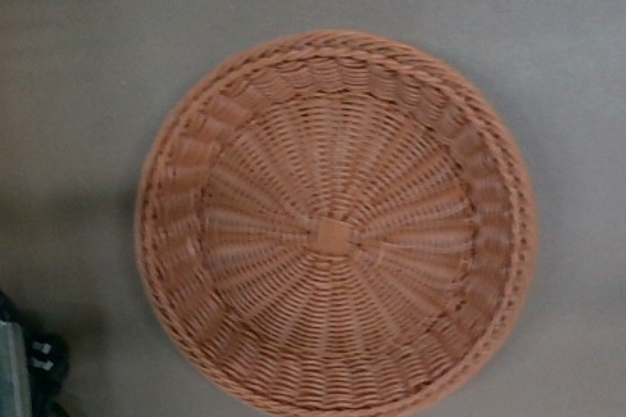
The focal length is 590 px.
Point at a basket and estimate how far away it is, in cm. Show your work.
Location: (336, 219)
Opposite edges: (136, 228), (535, 228)
Size in the image = 535 − 136 = 399 px
Actual size ≈ 29.0 cm
Distance from the camera = focal length × actual size ÷ size in the image = 590 × 29.0 ÷ 399 = 42.9 cm
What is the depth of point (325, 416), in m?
0.481
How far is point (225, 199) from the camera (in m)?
0.472
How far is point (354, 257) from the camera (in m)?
0.479
